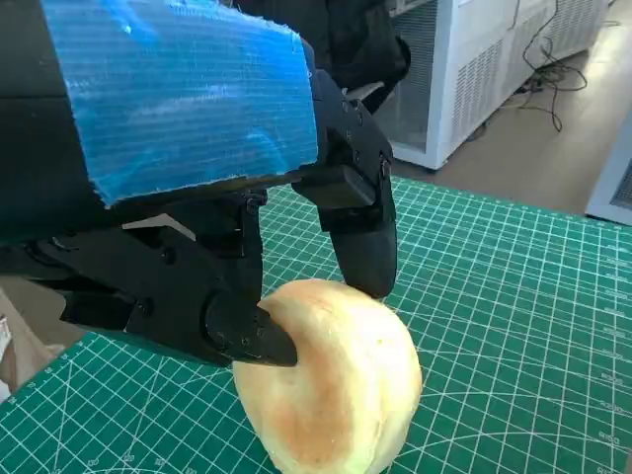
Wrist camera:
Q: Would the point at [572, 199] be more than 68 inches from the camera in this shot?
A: No
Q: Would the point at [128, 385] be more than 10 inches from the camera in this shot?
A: No
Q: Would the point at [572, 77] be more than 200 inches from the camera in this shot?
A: No
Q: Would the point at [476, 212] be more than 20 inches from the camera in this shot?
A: No
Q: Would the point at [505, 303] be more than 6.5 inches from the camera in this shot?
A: Yes
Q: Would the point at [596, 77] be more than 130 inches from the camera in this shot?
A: No
